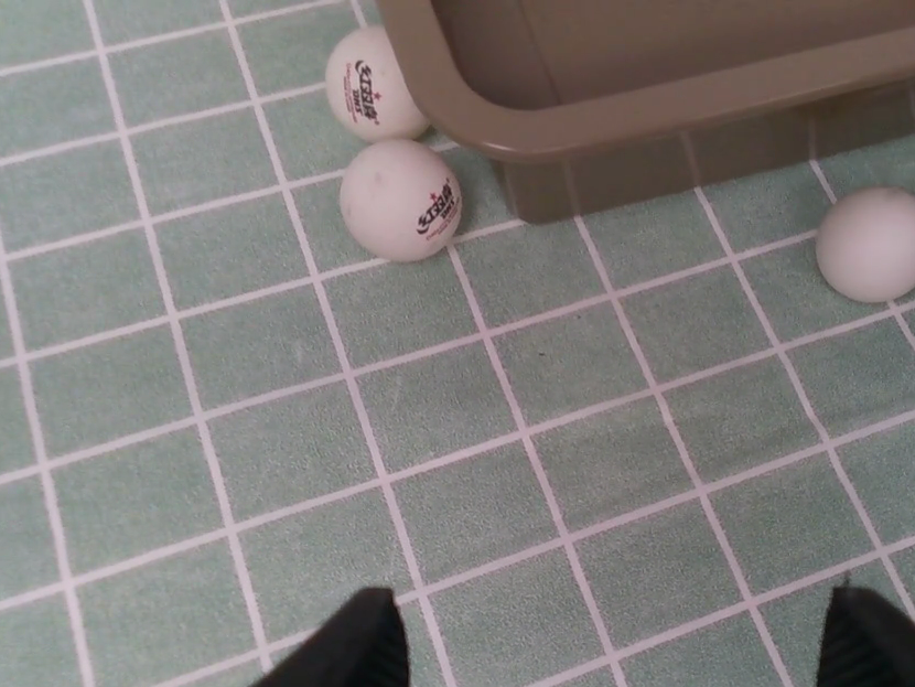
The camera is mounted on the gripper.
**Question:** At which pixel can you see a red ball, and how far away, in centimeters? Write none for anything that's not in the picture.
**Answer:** none

**Question:** Tell me the distance between the camera and the logo ball at (401, 199). Measure in centimeters. Roughly is fine. Use a full sentence. Write none for anything that's not in the picture.
**Answer:** The logo ball at (401, 199) has a depth from the camera of 32 centimetres.

